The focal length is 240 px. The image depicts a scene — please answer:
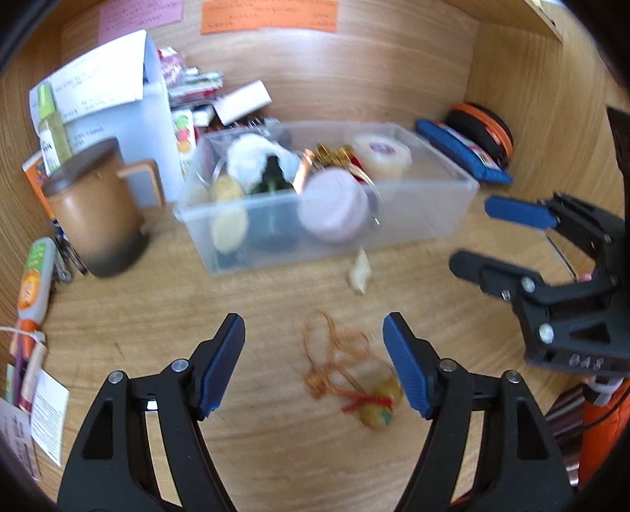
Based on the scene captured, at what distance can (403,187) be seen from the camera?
0.534 feet

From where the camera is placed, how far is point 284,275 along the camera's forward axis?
194mm

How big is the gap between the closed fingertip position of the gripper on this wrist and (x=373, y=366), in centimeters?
5.7

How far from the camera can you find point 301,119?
13.86 inches

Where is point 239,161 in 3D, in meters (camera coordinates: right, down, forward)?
(-0.075, -0.096, 0.223)

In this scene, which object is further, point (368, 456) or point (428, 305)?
point (428, 305)

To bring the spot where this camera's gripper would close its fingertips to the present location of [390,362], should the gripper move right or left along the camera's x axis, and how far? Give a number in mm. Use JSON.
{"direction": "right", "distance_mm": 51}

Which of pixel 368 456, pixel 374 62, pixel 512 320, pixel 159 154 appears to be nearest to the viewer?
pixel 368 456

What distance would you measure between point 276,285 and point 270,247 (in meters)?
0.032

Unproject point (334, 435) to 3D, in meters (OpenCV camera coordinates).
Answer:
(0.011, 0.105, 0.114)

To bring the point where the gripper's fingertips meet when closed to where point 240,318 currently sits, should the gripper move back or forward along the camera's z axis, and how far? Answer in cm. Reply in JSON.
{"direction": "back", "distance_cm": 2.3}

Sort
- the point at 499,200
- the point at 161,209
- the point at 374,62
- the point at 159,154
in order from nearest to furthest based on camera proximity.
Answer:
the point at 499,200 → the point at 159,154 → the point at 161,209 → the point at 374,62

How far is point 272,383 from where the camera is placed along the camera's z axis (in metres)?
0.135

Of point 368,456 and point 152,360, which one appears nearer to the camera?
point 368,456

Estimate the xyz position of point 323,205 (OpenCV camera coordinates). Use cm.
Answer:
(0.6, -3.4, 15.7)

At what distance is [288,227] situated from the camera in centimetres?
16.4

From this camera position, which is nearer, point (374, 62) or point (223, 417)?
point (223, 417)

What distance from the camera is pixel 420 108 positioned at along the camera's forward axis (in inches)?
14.98

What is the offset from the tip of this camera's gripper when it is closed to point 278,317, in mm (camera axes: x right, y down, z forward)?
(-26, 9, 38)

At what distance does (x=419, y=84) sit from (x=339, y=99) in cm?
16.9

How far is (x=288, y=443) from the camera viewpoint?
0.358ft

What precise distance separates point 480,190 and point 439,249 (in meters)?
0.223

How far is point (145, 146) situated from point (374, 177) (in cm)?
25.4

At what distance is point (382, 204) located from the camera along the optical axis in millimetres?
172

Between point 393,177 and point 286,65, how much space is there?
24.5cm

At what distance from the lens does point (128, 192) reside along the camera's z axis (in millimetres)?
158

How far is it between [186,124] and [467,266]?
0.288m
